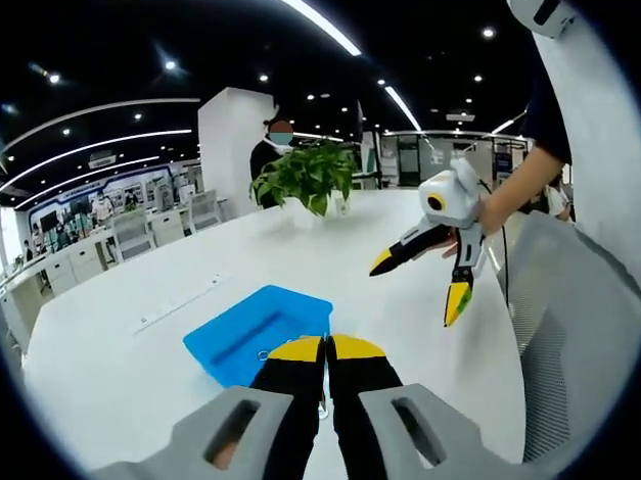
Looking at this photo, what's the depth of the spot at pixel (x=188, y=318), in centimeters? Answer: 32.4 cm
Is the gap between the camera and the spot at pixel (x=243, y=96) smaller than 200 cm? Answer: no
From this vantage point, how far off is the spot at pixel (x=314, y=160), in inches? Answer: 27.6 in
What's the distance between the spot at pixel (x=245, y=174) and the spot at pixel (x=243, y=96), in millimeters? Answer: 1379 mm
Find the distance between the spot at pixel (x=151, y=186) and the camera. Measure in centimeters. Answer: 437.7 cm
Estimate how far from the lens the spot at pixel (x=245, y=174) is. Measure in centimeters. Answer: 305.3 cm
